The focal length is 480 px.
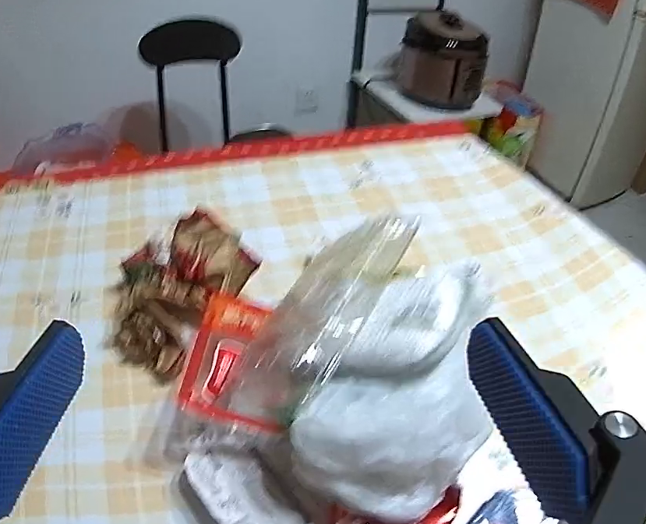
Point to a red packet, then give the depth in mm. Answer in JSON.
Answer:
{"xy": [223, 371], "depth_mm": 352}

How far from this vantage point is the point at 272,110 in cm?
159.0

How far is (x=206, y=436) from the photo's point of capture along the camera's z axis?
1.270 feet

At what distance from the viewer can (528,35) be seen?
1.85m

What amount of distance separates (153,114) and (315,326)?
1.29 meters

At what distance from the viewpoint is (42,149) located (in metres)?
1.22

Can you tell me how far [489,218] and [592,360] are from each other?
0.786ft

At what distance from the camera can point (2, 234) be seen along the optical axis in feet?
1.71

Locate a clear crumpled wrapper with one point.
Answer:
(340, 301)

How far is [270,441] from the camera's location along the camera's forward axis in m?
0.37

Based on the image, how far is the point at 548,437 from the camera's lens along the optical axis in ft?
0.26

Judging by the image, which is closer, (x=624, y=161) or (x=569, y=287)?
(x=569, y=287)

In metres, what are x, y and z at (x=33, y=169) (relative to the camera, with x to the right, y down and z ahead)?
(-0.827, -0.245, 1.176)

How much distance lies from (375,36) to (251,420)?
1.54m

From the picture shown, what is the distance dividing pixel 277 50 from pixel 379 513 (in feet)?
4.72

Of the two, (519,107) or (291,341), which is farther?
(519,107)

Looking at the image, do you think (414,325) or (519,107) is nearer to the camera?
(414,325)

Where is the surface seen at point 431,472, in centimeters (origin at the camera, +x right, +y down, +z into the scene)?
(6.8, 13.1, 27.2)

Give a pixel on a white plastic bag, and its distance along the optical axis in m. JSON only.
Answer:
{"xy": [394, 395], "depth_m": 0.274}

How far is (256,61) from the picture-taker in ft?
4.68
